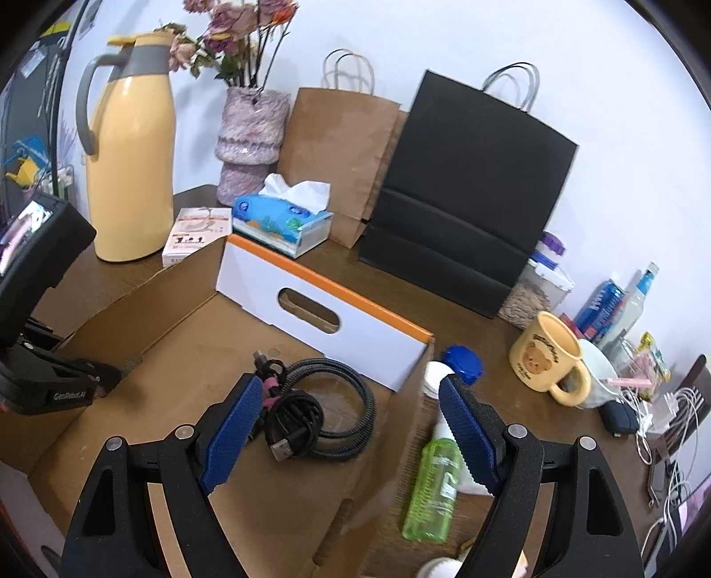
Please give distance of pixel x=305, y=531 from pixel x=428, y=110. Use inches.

18.4in.

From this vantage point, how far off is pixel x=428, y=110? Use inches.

11.7in.

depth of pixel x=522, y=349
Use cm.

31.8cm.

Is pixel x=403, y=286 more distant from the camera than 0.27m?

Yes.

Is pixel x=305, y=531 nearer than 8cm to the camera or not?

No.

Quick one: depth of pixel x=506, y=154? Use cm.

29.2cm.

